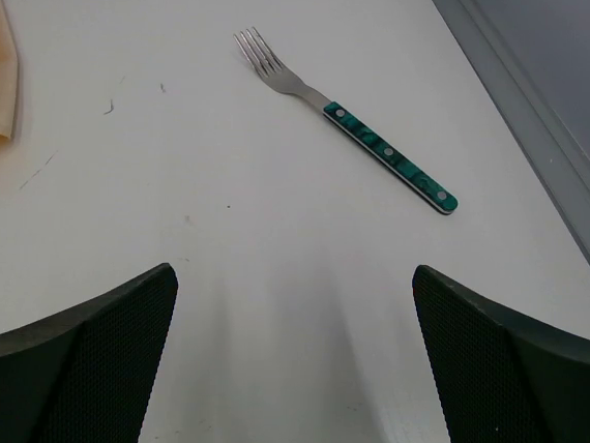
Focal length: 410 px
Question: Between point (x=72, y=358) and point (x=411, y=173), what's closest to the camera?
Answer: point (x=72, y=358)

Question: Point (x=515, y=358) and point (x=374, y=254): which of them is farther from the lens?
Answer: point (x=374, y=254)

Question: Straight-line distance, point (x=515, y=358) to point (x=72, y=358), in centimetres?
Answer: 9.2

